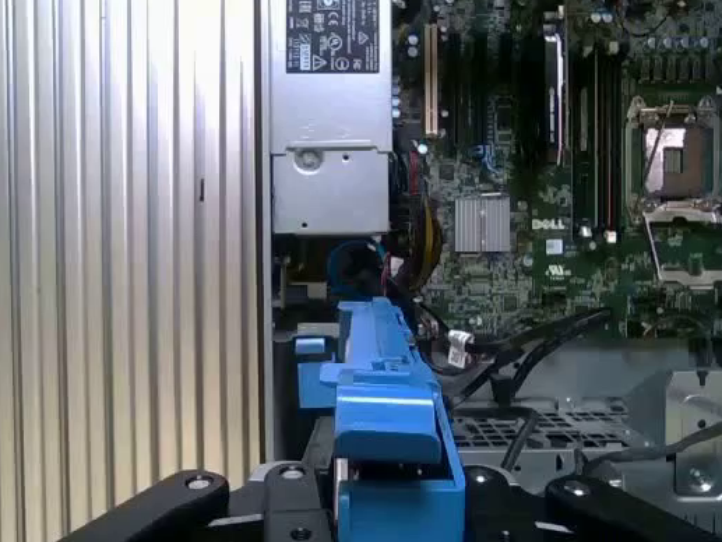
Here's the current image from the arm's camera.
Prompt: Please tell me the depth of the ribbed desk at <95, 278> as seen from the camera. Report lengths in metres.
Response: Approximately 0.452 metres

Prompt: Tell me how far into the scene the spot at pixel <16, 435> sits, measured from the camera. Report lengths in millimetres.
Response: Approximately 457 millimetres

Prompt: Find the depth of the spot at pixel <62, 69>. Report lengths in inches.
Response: Approximately 17.6 inches

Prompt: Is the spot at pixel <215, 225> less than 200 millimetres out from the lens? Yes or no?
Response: No

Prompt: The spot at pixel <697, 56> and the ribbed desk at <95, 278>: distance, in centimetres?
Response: Approximately 51.9 centimetres

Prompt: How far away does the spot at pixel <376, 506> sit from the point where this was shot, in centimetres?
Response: Approximately 10.3 centimetres

